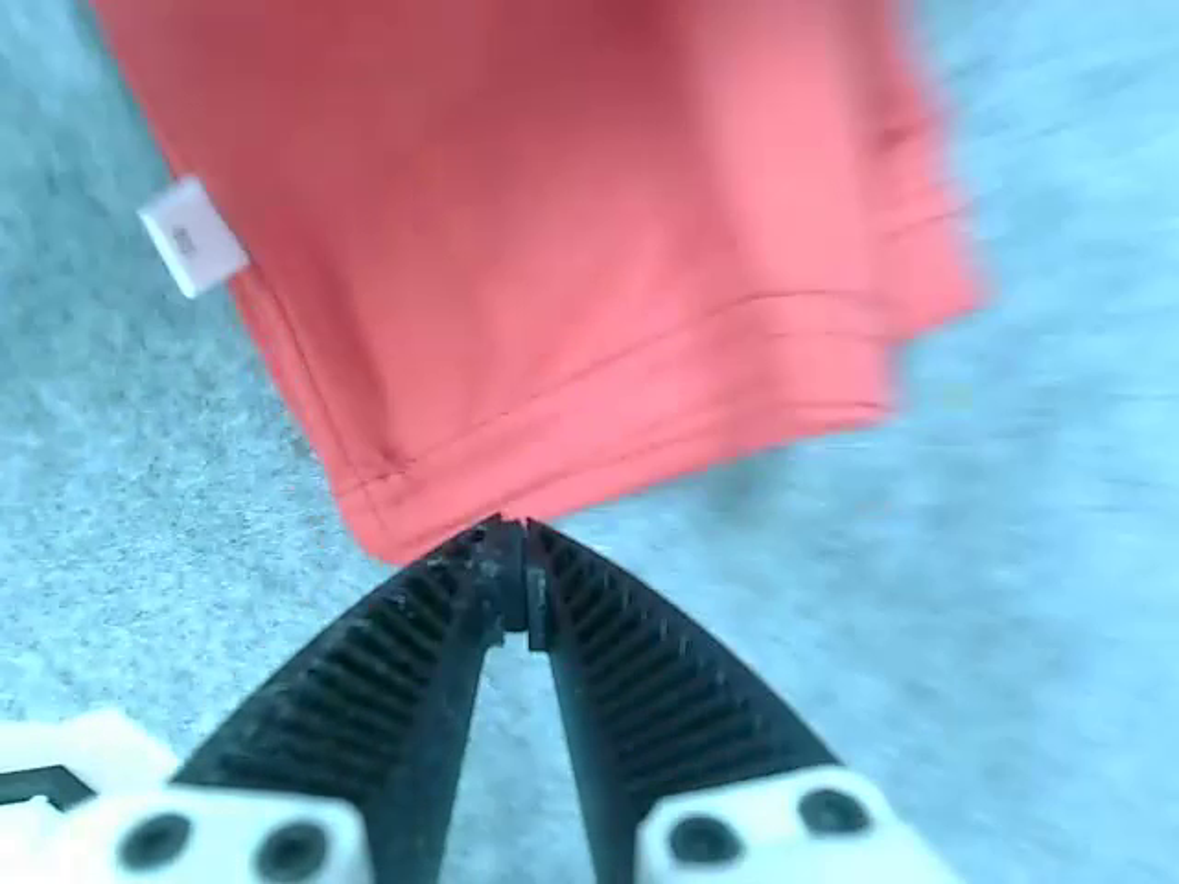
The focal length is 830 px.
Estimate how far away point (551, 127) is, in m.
0.176
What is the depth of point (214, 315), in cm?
18.4
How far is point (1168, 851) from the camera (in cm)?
25.7
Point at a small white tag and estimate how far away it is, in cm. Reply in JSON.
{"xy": [188, 238], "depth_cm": 17.6}
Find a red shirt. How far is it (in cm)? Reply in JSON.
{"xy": [555, 242], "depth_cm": 18.4}
